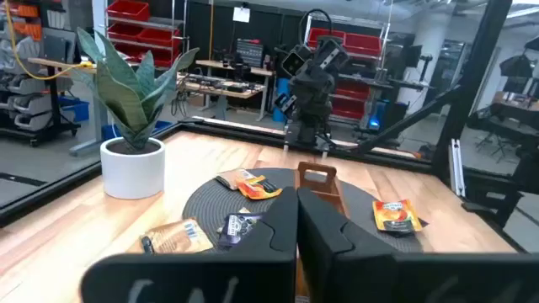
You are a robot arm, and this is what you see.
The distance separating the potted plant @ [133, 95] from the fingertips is 33.0 cm.
